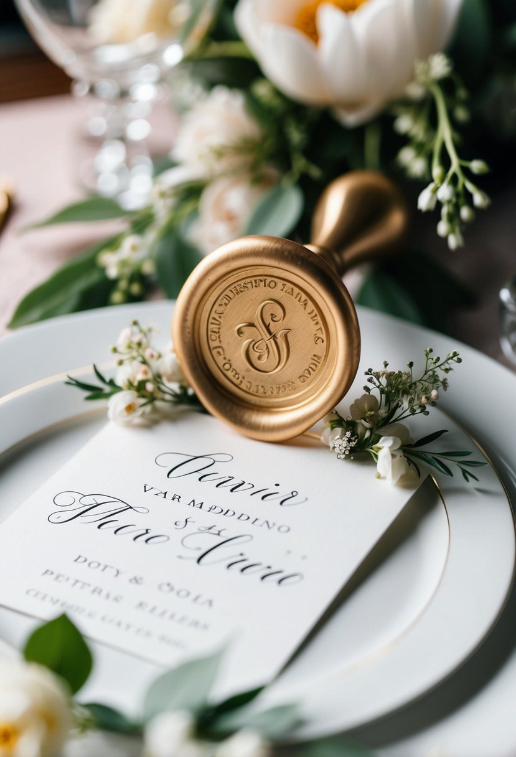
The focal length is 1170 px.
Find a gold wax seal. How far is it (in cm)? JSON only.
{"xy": [284, 314], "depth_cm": 38.0}
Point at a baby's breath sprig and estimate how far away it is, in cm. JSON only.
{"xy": [439, 146], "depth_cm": 44.8}
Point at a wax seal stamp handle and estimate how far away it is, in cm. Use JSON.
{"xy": [358, 219], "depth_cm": 45.1}
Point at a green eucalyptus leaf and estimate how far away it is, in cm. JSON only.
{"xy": [84, 212], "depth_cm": 51.2}
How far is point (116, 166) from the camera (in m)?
0.590
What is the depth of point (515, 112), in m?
0.518
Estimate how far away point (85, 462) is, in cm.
38.0
